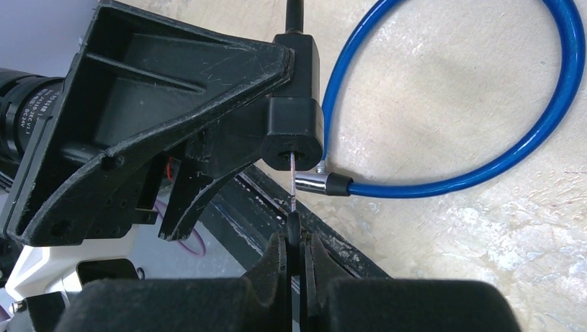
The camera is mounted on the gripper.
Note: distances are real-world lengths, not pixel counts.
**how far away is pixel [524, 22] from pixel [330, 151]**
0.191 m

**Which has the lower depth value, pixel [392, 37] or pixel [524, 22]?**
pixel [524, 22]

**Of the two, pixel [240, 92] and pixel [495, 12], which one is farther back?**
pixel [495, 12]

